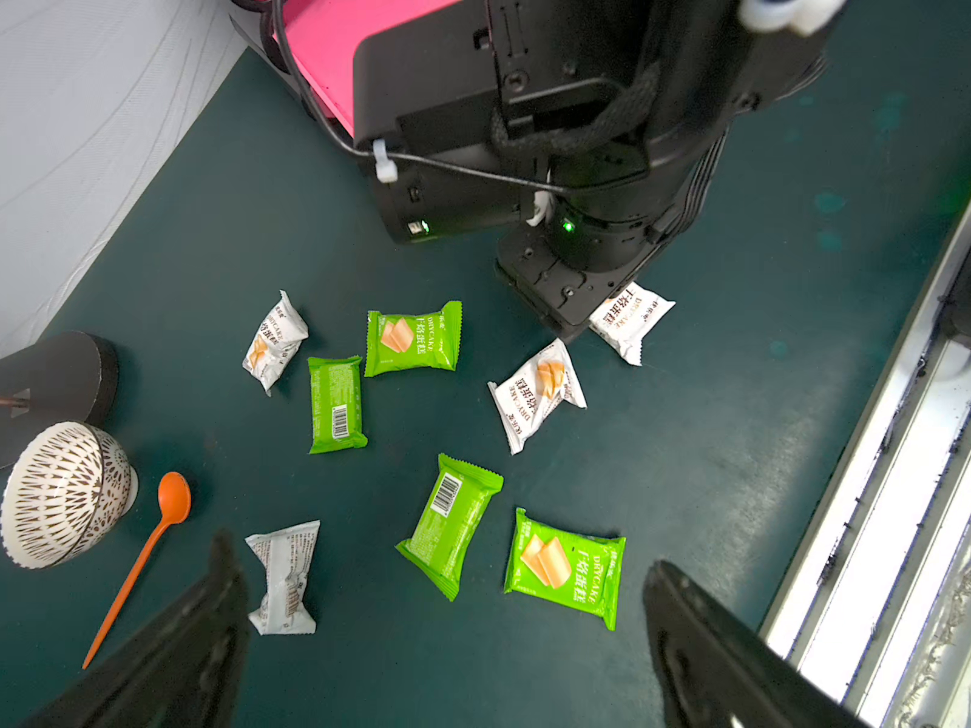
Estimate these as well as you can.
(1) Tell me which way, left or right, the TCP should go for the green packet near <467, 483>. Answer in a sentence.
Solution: With the gripper as reference, the green packet near <467, 483> sits to the right.
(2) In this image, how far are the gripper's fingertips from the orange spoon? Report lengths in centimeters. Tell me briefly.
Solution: Straight-line range from the fingertips to the orange spoon: 36.7cm.
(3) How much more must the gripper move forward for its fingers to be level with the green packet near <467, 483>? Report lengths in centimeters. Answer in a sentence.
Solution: The gripper's remaining advance to be level with the green packet near <467, 483> is 16.2cm.
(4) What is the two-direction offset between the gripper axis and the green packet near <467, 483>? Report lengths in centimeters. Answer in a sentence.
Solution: Aligning the claw with the green packet near <467, 483> in the tool frame takes 1.5cm right and 12.6cm down.
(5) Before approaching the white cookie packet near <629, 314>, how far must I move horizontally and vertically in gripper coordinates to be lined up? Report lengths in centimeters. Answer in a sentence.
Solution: The alignment correction needed for the white cookie packet near <629, 314> in the gripper's frame is 13.4cm right and 2.4cm down.
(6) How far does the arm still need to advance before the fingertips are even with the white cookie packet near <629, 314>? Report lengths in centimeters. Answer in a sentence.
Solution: The along-axis distance from the fingertips to the white cookie packet near <629, 314> works out to 21.6cm.
